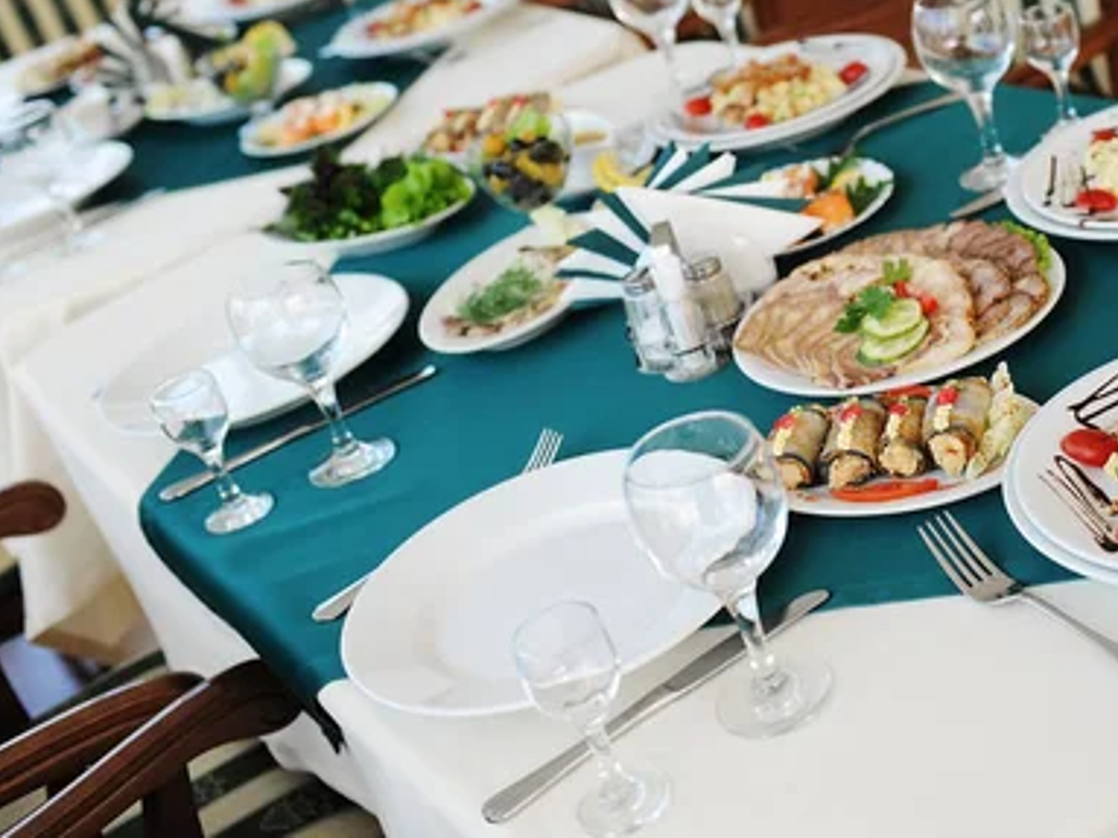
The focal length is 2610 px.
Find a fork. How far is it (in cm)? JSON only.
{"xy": [1008, 588], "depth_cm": 145.5}
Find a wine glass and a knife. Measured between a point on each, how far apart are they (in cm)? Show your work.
Wine glass: pixel (725, 550), depth ~ 138.6 cm
Knife: pixel (296, 433), depth ~ 192.6 cm
Offset in the image plane ~ 33.0 cm
Depth offset = 192.6 - 138.6 = 54.0 cm
Straight-line distance = sqrt(offset in the image plane**2 + depth offset**2) = sqrt(33.0**2 + 54.0**2) = 63.3 cm
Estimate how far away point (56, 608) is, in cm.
240.4
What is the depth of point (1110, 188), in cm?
185.2
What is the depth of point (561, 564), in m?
1.624
